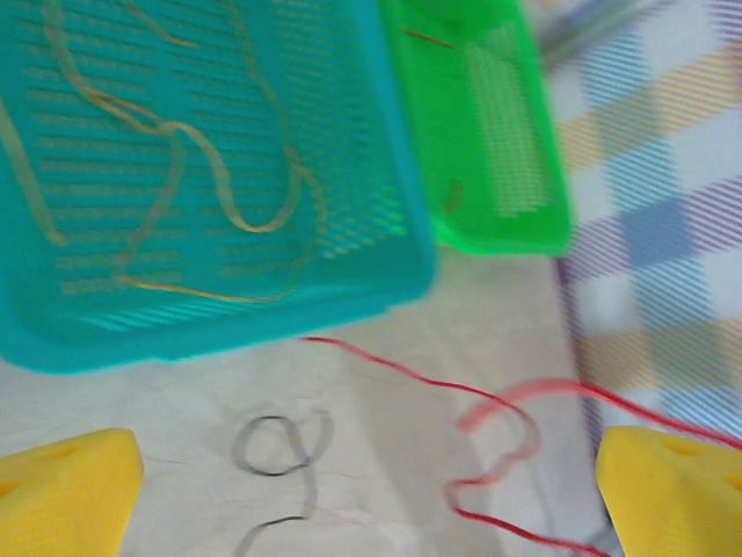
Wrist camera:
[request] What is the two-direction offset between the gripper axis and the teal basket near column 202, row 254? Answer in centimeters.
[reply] left by 11.4, down by 5.2
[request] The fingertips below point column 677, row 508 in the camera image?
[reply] no
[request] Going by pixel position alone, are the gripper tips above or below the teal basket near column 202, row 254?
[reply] below
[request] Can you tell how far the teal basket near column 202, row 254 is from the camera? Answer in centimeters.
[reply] 32.0
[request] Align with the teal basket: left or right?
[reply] left
